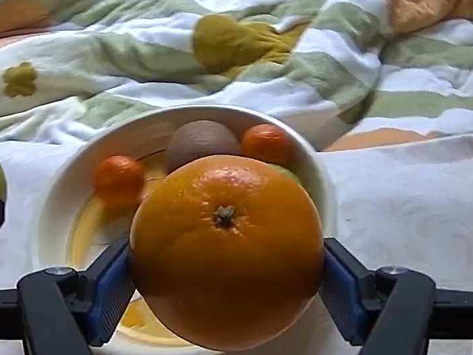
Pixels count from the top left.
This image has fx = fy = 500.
The range from the camera to the kiwi at pixel (199, 138) is 32.9 centimeters.
From the look of it, the striped blanket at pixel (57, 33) is 80.9 centimeters from the camera.
The width of the orange at pixel (224, 238) is 4.7 centimeters.
